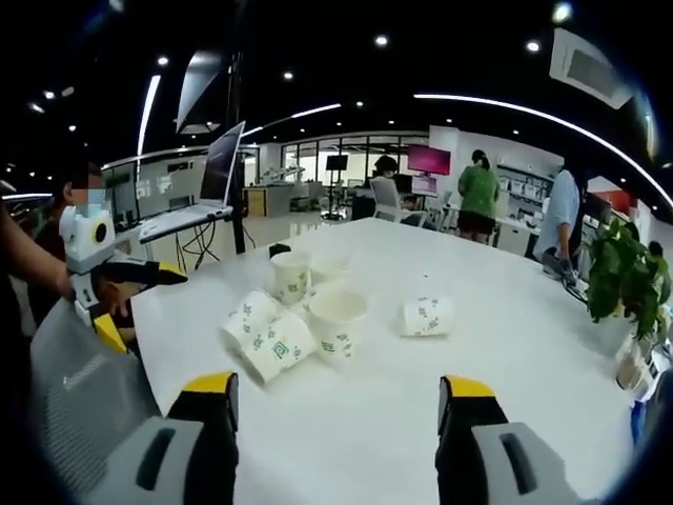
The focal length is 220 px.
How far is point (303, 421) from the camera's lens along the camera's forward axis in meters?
0.20

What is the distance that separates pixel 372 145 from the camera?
497.4cm

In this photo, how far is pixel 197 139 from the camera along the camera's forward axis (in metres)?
4.16

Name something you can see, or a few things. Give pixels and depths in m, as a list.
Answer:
- laptop (205, 184): 0.645 m

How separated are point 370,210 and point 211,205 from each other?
3.75 m

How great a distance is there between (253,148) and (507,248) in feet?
20.20

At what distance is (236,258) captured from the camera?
2.046 feet

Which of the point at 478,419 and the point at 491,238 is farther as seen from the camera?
the point at 491,238

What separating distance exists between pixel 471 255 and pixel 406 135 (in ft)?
17.05

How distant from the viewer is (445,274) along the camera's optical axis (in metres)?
0.57

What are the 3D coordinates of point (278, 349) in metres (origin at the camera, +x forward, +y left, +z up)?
(0.239, 0.069, -0.090)

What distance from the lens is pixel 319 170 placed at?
5420 mm

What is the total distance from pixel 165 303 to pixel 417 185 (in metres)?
3.12

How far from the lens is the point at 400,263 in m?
0.62

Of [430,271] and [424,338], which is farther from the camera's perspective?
[430,271]

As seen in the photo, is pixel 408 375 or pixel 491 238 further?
pixel 491 238

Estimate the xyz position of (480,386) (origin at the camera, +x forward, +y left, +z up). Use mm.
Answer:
(82, -70, -56)

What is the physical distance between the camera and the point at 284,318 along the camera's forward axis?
0.868ft
